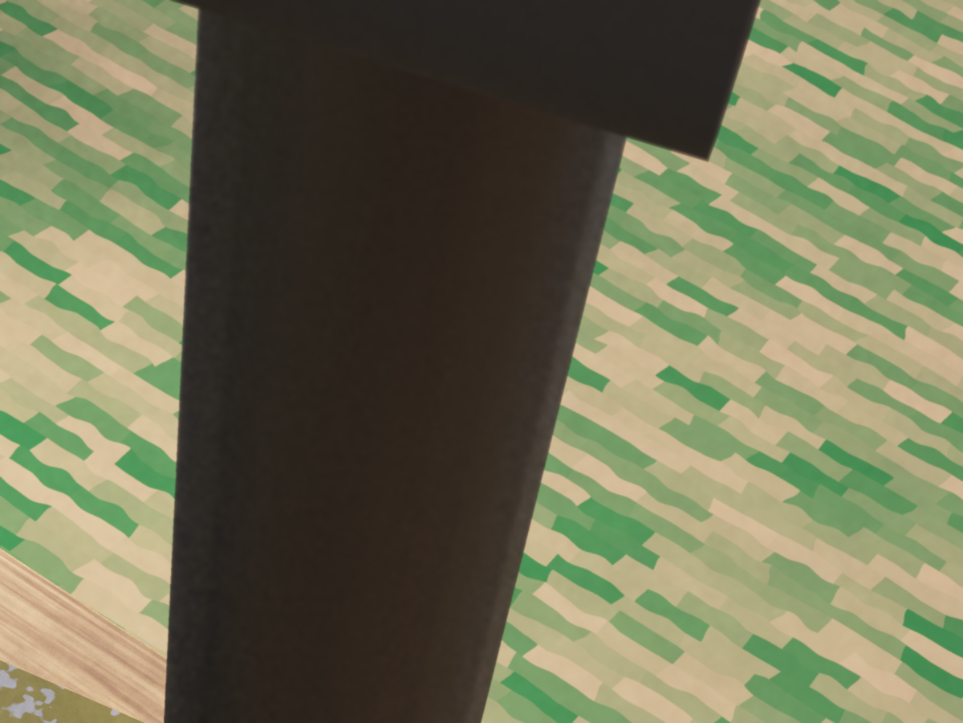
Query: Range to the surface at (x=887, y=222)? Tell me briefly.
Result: 93.4 inches or so.
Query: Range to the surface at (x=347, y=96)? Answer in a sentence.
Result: The surface at (x=347, y=96) sits about 10.8 inches away.
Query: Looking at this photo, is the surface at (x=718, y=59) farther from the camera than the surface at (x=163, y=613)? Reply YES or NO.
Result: NO.
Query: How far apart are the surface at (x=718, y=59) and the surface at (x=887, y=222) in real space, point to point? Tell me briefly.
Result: Around 84.7 inches, point to point.
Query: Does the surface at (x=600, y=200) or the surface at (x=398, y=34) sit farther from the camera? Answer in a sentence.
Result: I think the surface at (x=600, y=200).
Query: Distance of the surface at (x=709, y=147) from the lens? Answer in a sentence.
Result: I'd say 10.3 inches.
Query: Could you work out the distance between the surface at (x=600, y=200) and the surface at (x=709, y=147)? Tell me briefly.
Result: Straight line: 1.9 inches.
